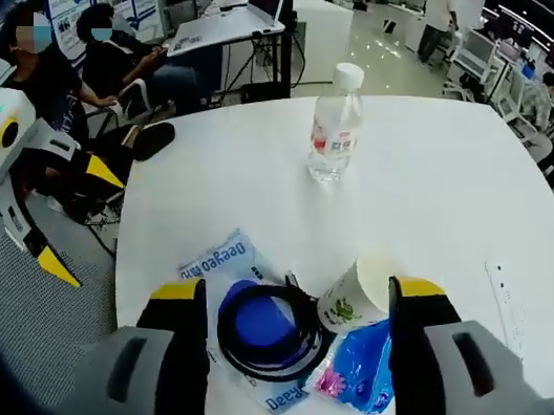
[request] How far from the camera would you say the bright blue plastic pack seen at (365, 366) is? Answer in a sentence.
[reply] The bright blue plastic pack seen at (365, 366) has a depth from the camera of 0.169m.
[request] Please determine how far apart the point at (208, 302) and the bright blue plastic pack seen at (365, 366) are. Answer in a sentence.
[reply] The distance from the point at (208, 302) to the bright blue plastic pack seen at (365, 366) is 0.184m.
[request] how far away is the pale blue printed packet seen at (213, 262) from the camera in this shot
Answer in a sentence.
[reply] The camera sees the pale blue printed packet seen at (213, 262) at a depth of 0.248m.
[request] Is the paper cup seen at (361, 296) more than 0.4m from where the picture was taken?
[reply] no
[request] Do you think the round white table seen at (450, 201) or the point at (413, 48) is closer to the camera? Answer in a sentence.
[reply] Between the round white table seen at (450, 201) and the point at (413, 48), the one that comes first in depth is the round white table seen at (450, 201).
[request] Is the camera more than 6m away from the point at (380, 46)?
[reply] no
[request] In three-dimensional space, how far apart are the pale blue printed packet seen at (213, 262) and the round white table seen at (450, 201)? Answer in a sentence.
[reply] The pale blue printed packet seen at (213, 262) and the round white table seen at (450, 201) are 0.377m apart.
